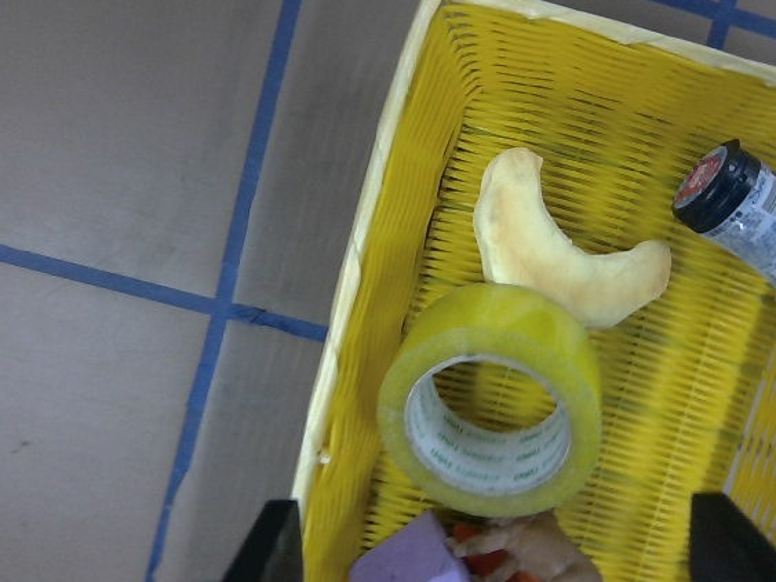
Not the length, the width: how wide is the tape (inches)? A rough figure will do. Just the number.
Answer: 4
